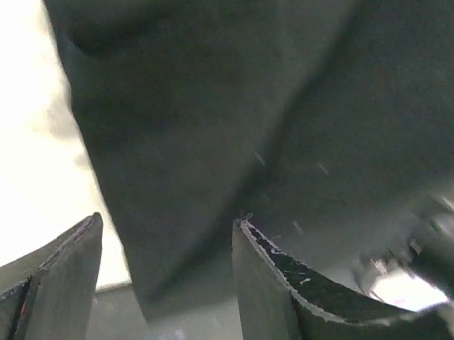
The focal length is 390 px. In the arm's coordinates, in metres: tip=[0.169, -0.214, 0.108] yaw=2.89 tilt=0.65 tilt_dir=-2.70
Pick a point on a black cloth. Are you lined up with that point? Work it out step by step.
Black cloth: at (312, 108)
Going straight down, the gripper lands at: (90, 144)
Offset right in the picture ≈ 0.170 m
Offset up in the picture ≈ -0.003 m
Picture right, in the arm's axes = (cos(yaw), sin(yaw)) = (cos(2.89), sin(2.89)) = (-0.969, 0.249)
Picture up, in the arm's axes = (-sin(yaw), cos(yaw)) = (-0.249, -0.969)
Move = offset right × picture right + offset up × picture up = 0.170 × (-0.969, 0.249) + (-0.003) × (-0.249, -0.969) = (-0.164, 0.045) m
Goal = tip + move = (0.169, -0.214) + (-0.164, 0.045) = (0.005, -0.169) m
Length of the move = √((-0.164)² + 0.045²) = 0.170 m
Lined up (within 0.02 m)? 0.170 ≥ 0.02, so no
